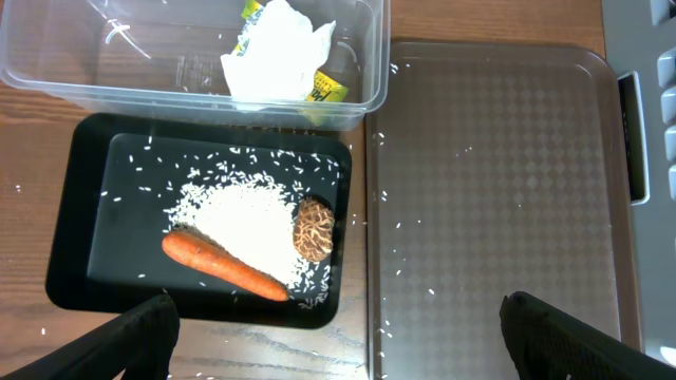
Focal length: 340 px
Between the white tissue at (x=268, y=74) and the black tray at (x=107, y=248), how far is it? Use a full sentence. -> The distance of the black tray at (x=107, y=248) from the white tissue at (x=268, y=74) is about 24.6 centimetres.
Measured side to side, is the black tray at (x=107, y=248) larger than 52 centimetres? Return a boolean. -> False
